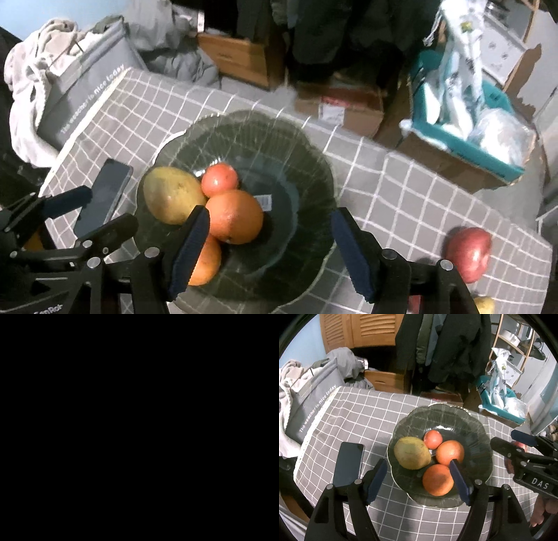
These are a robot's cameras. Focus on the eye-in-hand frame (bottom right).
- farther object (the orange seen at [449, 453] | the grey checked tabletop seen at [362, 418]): the grey checked tabletop
